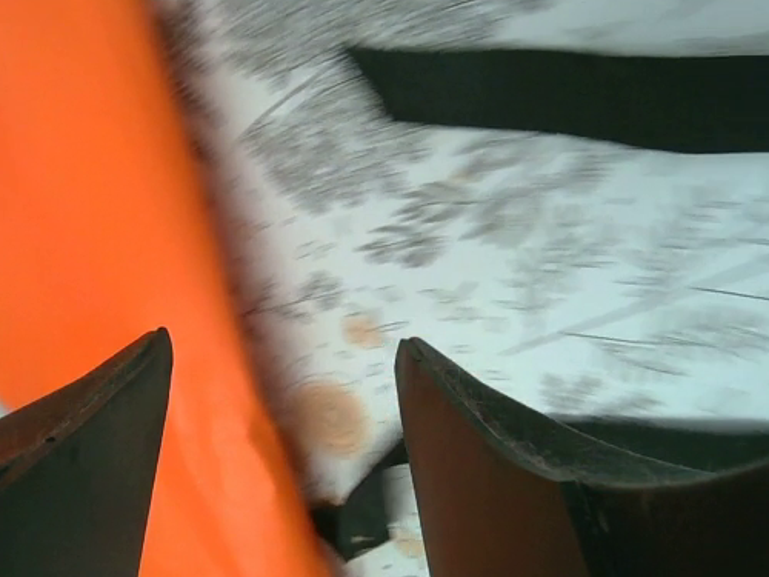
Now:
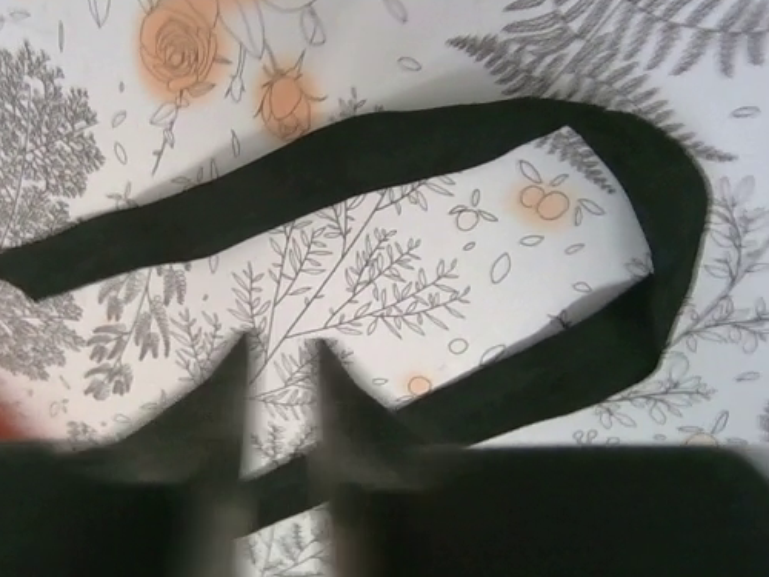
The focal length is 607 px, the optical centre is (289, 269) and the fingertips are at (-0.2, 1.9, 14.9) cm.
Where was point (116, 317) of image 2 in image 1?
[470, 179]
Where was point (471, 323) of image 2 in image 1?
out of view
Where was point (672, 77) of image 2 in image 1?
out of view
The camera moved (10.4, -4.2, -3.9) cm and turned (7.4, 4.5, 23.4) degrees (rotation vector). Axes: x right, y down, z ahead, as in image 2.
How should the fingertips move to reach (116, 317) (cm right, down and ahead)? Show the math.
Same point in image 1: (470, 179)
Lens distortion: small
Corrected for the turn = (470, 179) rotated by (-7.4, -4.5, -23.4) degrees = (385, 204)
Shift in x = 385 - 116 = 269 px
Pixels from centre = 385 - 289 = 96 px
Depth = (focal length × move right - pixels from centre × move ahead) / shift = (607 × 10.4 - 96 × (-3.9)) / 269 = (6312.8 - (-374.4)) / 269 = 6687.2 / 269 = 24.9 cm
Right of the camera = (x - centre x) × depth / focal length = (116 - 289) × 24.9 / 607 = -7.1 cm
Down from the camera = (y - centre y) × depth / focal length = (317 - 269) × 24.9 / 607 = 2.0 cm
Offset = (right, down, depth) - fingertips = (-7.1, 2.0, 24.9) - (-0.2, 1.9, 14.9) = (-6.9, 0.1, 10.0) cm
Between the fingers? no
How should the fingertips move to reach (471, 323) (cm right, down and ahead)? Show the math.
Same point in image 1: out of view, so can't triangulate
Estimated depth ≈ 19.8 cm
Right of the camera = (x - centre x) × depth / focal length = (471 - 289) × 19.8 / 607 = 5.9 cm
Down from the camera = (y - centre y) × depth / focal length = (323 - 269) × 19.8 / 607 = 1.8 cm
Offset = (right, down, depth) - fingertips = (5.9, 1.8, 19.8) - (-0.2, 1.9, 14.9) = (6.1, -0.1, 4.9) cm
Between the fingers? no
